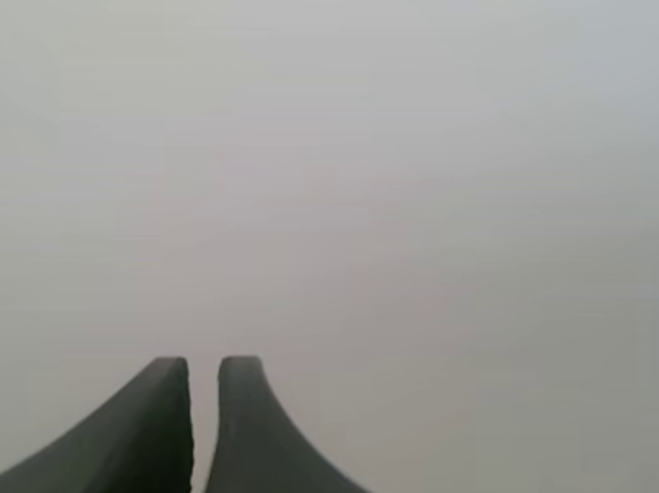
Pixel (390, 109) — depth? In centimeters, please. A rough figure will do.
40 centimeters from the camera.
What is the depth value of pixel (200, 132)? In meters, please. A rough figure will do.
0.39 meters from the camera.
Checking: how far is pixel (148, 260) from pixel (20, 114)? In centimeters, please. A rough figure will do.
It's about 13 centimeters.
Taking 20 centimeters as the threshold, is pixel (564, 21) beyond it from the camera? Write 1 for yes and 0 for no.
1
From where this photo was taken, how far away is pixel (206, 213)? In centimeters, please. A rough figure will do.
The camera is 40 centimeters from pixel (206, 213).
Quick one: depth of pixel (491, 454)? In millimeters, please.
Depth: 450 millimeters.
